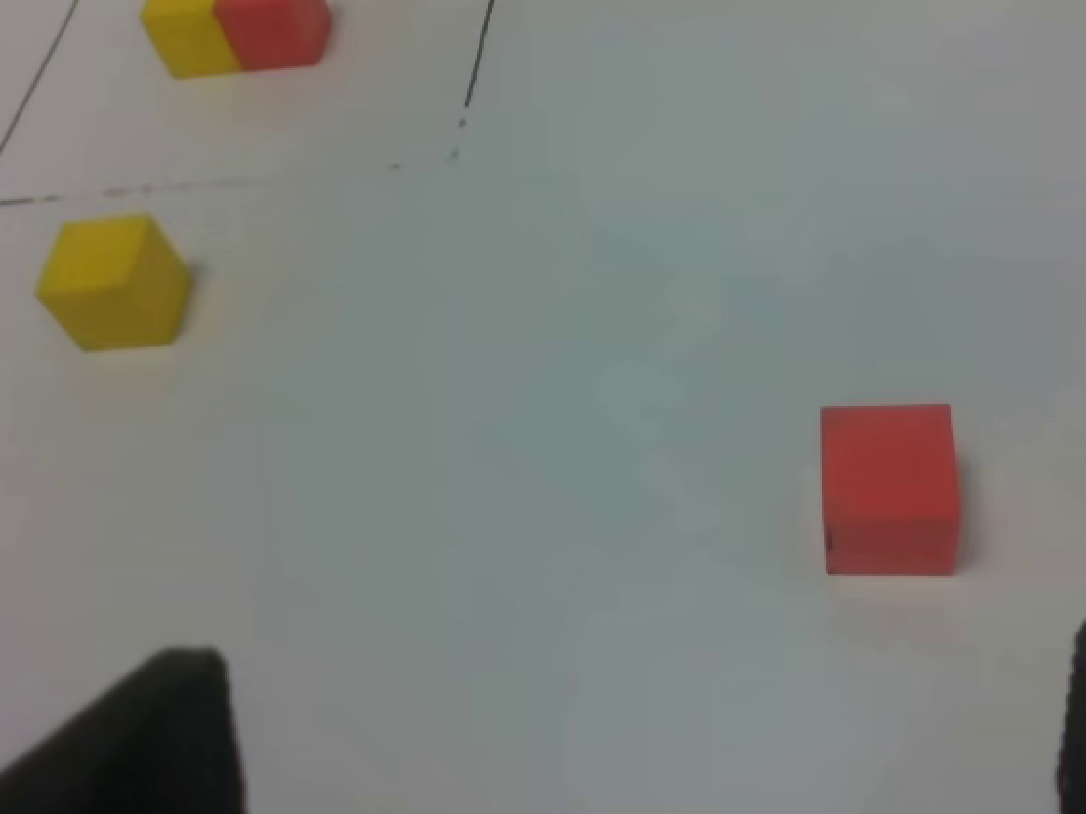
Guess how far the red block at column 889, row 457 is from the lens.
35.9 cm

Tell me if the red block at column 889, row 457 would slide into a 1.5 cm opening without touching the sides. (Y/N)
N

Hey, which is nearer the camera, the yellow cube at column 116, row 284 or the yellow block at column 186, row 30?
The yellow cube

Determine the distance from the yellow block at column 186, row 30 to the yellow cube at column 116, row 284.
17.3 cm

